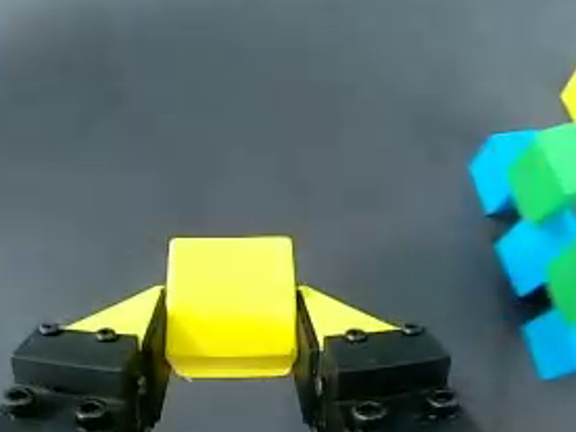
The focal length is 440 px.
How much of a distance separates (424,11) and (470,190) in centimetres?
15.1

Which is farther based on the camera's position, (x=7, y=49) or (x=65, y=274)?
(x=7, y=49)

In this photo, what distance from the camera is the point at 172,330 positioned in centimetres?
10.0

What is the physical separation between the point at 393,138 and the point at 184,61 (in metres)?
0.127

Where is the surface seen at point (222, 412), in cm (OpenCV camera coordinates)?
(-2.3, 7.7, 15.9)

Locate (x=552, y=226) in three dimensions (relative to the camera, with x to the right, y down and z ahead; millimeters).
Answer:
(117, 10, 172)

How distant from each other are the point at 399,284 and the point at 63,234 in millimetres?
152

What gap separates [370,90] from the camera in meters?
0.240

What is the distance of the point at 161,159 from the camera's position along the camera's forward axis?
208 mm

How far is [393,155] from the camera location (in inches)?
8.68

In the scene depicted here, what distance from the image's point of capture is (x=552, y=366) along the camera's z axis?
0.533 ft

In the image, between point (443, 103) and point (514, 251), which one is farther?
point (443, 103)

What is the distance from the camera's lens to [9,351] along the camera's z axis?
6.18 inches

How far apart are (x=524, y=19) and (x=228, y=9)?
23.6 centimetres

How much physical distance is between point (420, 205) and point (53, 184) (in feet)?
0.589

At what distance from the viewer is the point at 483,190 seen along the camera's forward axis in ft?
0.686

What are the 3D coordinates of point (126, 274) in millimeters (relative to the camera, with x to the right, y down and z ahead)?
(-68, 27, 180)

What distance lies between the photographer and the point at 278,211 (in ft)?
0.659

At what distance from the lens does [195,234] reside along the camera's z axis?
19.2 centimetres

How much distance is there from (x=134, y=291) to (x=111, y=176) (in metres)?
0.060

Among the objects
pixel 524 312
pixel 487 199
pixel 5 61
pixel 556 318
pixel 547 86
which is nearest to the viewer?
pixel 556 318

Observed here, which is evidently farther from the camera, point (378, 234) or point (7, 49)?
point (7, 49)

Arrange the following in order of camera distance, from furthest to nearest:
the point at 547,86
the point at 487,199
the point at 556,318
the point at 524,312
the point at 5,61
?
the point at 547,86 → the point at 5,61 → the point at 487,199 → the point at 524,312 → the point at 556,318
